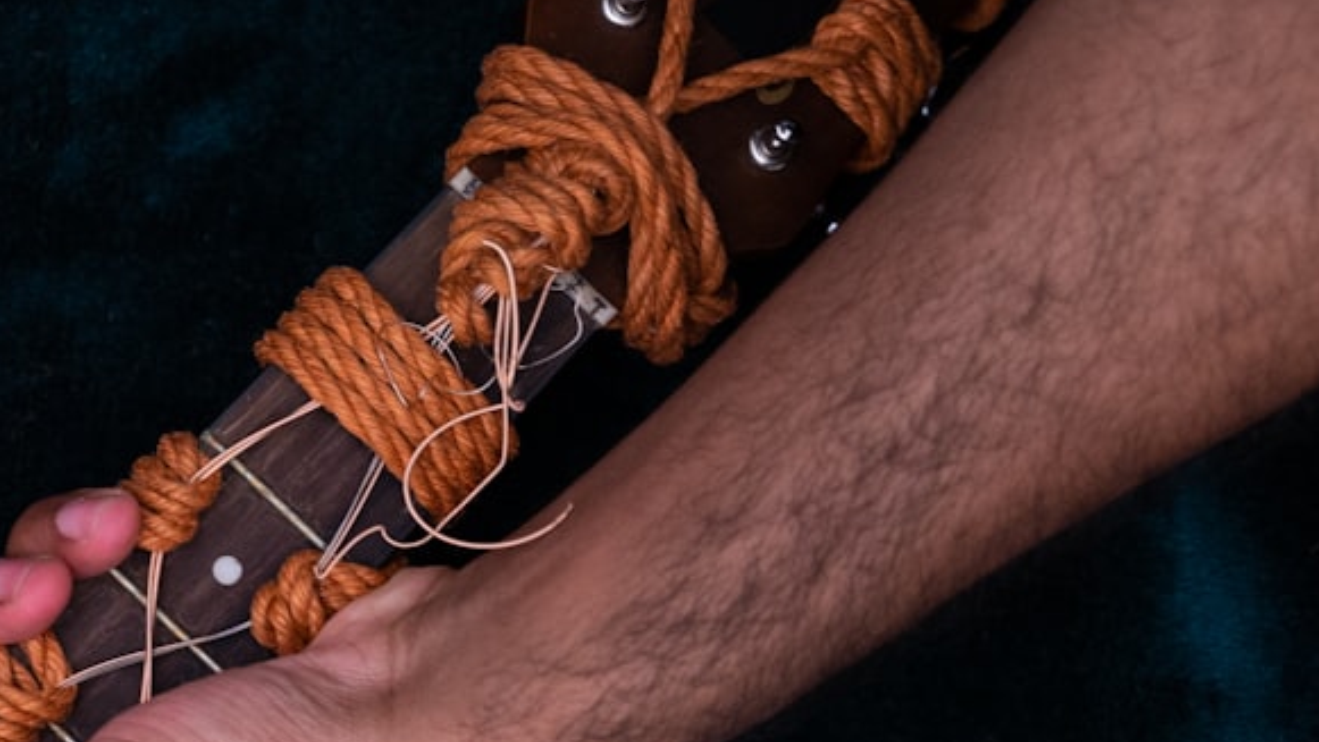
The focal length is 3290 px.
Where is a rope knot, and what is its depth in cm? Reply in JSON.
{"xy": [582, 203], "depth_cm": 67.8}
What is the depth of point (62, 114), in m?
0.793
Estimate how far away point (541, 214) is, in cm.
67.6
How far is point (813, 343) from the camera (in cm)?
65.3
